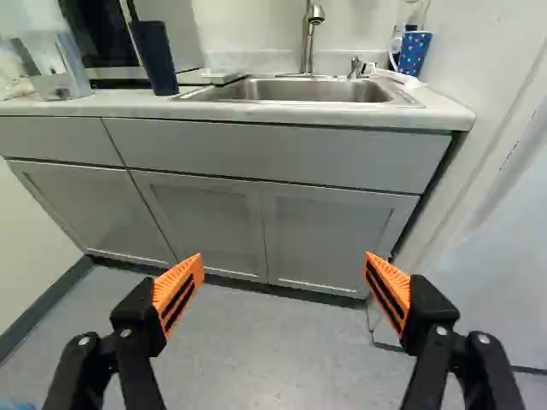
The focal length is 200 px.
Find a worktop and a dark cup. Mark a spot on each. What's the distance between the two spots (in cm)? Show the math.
Worktop: pixel (86, 104), depth ~ 54.3 cm
Dark cup: pixel (155, 55), depth ~ 52.1 cm
Difference in the image plane ~ 23.5 cm
Depth difference = 54.3 - 52.1 = 2.2 cm
Straight-line distance = sqrt(difference in the image plane**2 + depth difference**2) = sqrt(23.5**2 + 2.2**2) = 23.6 cm
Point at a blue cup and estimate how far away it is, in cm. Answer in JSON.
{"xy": [414, 52], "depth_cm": 66.2}
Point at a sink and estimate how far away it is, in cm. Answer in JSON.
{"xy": [307, 91], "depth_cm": 82.5}
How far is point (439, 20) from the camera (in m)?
0.590
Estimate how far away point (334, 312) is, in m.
0.892
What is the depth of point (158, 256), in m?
0.990
